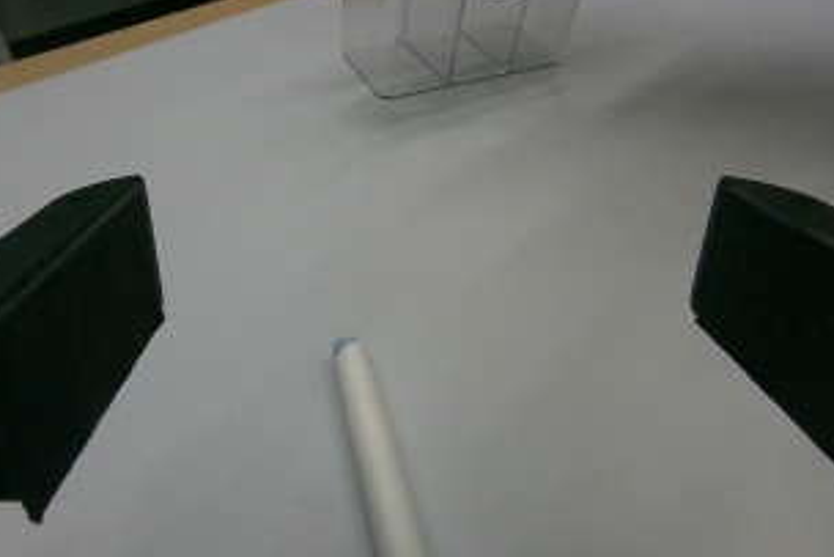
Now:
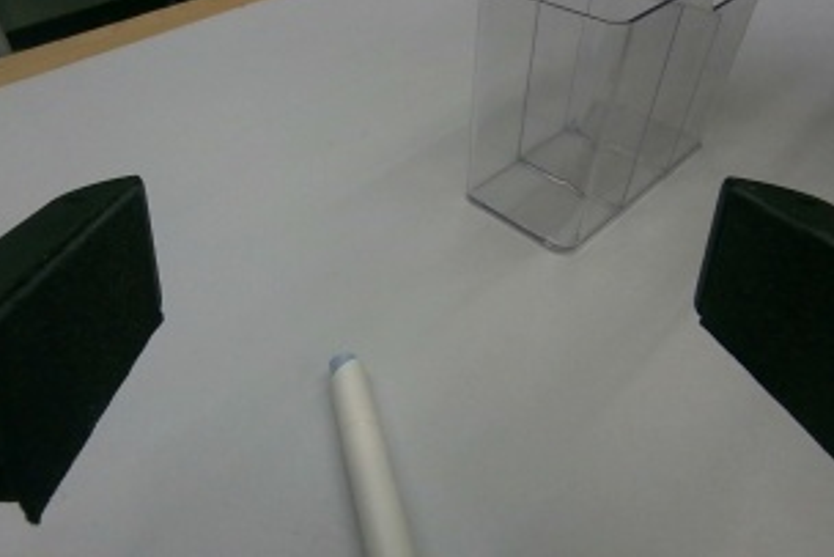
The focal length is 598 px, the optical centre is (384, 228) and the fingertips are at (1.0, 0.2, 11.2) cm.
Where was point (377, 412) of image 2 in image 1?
[379, 393]
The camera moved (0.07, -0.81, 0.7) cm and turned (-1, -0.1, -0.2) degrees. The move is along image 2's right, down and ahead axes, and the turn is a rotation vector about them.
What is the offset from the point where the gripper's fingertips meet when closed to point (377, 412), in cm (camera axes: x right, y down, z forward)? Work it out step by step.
Match in image 1: (379, 393)
Lens distortion: small
With the camera's turn undone = (379, 393) rotated by (1, 0.1, 0.2) degrees = (380, 382)
Parallax in y = 382 - 412 = -30 px
Pixels from centre = 382 - 228 = 154 px
Depth = (focal length × move down - pixels from centre × move ahead) / parallax = (598 × (-0.81) - 154 × 0.7) / (-30) = (-484.38 - 107.8) / (-30) = -592.18 / (-30) = 19.7 cm
Right of the camera = (x - centre x) × depth / focal length = (377 - 384) × 19.7 / 598 = -0.2 cm
Down from the camera = (y - centre y) × depth / focal length = (412 - 228) × 19.7 / 598 = 6.1 cm
Offset = (right, down, depth) - fingertips = (-0.2, 6.1, 19.7) - (1.0, 0.2, 11.2) = (-1.2, 5.9, 8.5) cm
Is that point where the fingertips would close? no
